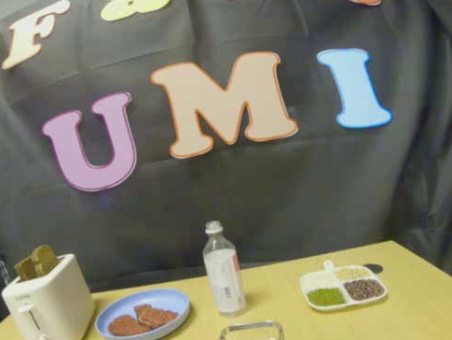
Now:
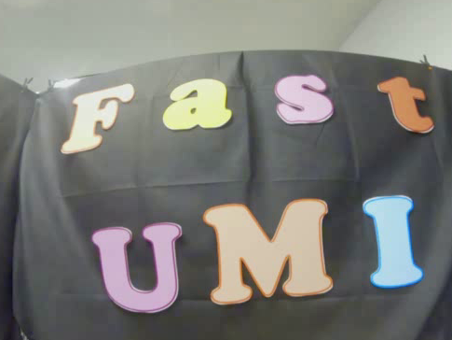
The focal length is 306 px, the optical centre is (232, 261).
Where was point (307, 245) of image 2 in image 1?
[263, 91]
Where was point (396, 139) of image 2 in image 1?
[343, 7]
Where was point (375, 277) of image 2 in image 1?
[341, 118]
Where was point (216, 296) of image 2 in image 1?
[176, 150]
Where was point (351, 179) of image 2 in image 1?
[301, 36]
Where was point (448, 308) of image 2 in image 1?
[425, 158]
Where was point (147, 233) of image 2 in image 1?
[96, 107]
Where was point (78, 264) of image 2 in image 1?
[33, 161]
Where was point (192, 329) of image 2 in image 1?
[157, 195]
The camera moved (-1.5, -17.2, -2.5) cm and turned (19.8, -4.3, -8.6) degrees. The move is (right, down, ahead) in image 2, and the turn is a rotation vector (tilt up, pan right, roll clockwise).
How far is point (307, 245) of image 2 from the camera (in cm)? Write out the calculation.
In image 1: (263, 91)
Lens distortion: too large to triangulate
Depth ≈ 85.9 cm
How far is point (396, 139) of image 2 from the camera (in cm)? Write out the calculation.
In image 1: (343, 7)
Lens distortion: too large to triangulate
Depth ≈ 84.5 cm
